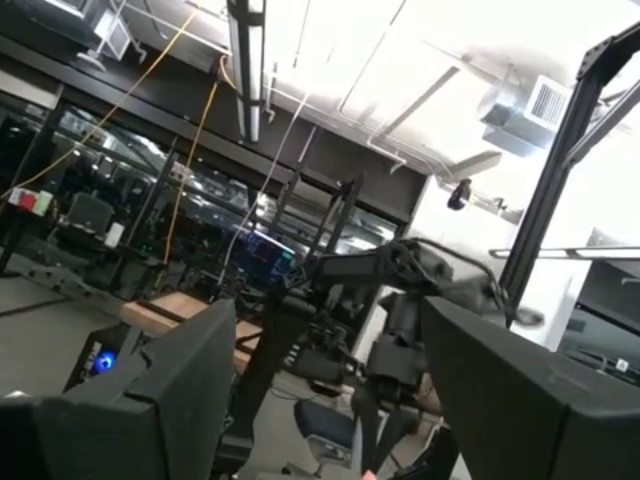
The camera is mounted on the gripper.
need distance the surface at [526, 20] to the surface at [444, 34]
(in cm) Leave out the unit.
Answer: 53.9
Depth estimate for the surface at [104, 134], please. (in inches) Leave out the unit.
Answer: 188.3
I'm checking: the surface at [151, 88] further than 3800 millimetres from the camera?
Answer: Yes.
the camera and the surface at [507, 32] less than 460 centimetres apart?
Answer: Yes.
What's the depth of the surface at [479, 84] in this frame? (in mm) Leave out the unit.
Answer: 3411
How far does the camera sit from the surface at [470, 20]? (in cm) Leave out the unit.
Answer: 277.9
